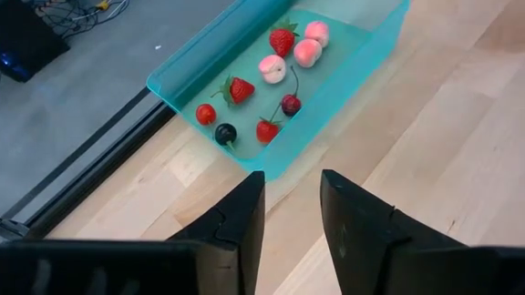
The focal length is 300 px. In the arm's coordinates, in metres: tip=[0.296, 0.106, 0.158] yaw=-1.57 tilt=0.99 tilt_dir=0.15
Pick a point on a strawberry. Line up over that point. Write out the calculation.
Strawberry: at (236, 89)
Where the gripper would land: (318, 274)
Gap right in the picture ~ -0.070 m
Gap up in the picture ~ 0.198 m
Picture right, in the arm's axes = (cos(yaw), sin(yaw)) = (cos(-1.57), sin(-1.57)) = (0.001, -1.000)
Picture up, in the arm's axes = (-sin(yaw), cos(yaw)) = (1.000, 0.001)
Move = gap right * picture right + gap up * picture up = -0.070 * (0.001, -1.000) + 0.198 * (1.000, 0.001) = (0.198, 0.070) m
Goal = tip + move = (0.296, 0.106) + (0.198, 0.070) = (0.494, 0.176) m
Length of the move = sqrt(0.198**2 + 0.070**2) = 0.210 m
Already lined up (within 0.02 m)? 0.210 >= 0.02, so no
